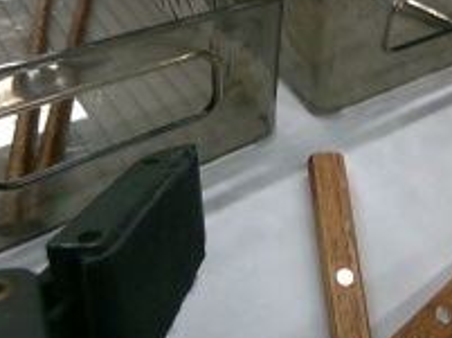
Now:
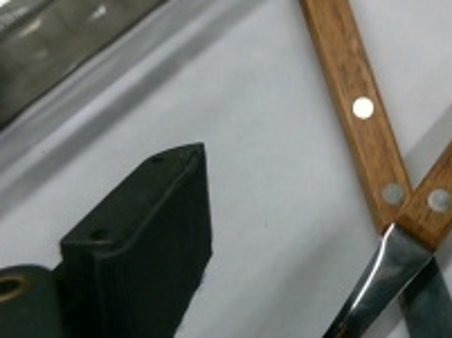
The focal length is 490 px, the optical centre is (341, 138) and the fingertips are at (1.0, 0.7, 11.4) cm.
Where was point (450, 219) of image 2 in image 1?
out of view
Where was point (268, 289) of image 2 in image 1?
out of view
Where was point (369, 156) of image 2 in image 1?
[343, 318]
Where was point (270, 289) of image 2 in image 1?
out of view
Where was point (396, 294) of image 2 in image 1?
out of view
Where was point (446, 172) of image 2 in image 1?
out of view
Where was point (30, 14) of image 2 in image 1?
[101, 153]
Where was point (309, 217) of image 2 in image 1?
out of view
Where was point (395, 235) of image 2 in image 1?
out of view
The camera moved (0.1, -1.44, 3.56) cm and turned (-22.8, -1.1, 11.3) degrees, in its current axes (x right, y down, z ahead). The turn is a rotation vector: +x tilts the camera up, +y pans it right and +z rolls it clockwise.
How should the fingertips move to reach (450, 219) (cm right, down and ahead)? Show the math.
Same point in image 1: out of view, so can't triangulate
Estimated depth ~ 12.4 cm
Right of the camera = (x - centre x) * depth / focal length = (450 - 341) * 12.4 / 490 = 2.8 cm
Down from the camera = (y - centre y) * depth / focal length = (219 - 138) * 12.4 / 490 = 2.0 cm
From the fingertips = (right, down, depth) - fingertips = (2.8, 2.0, 12.4) - (1.0, 0.7, 11.4) = (1.8, 1.3, 1.0) cm
Would closing now pinch that exact spot? maybe
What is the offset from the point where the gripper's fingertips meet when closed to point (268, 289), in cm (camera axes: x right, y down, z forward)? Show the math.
Same point in image 1: out of view, so can't triangulate
Estimated depth ~ 13.6 cm
Right of the camera = (x - centre x) * depth / focal length = (268 - 341) * 13.6 / 490 = -2.0 cm
Down from the camera = (y - centre y) * depth / focal length = (289 - 138) * 13.6 / 490 = 4.2 cm
From the fingertips = (right, down, depth) - fingertips = (-2.0, 4.2, 13.6) - (1.0, 0.7, 11.4) = (-3.0, 3.5, 2.2) cm
Would closing now pinch that exact spot? no
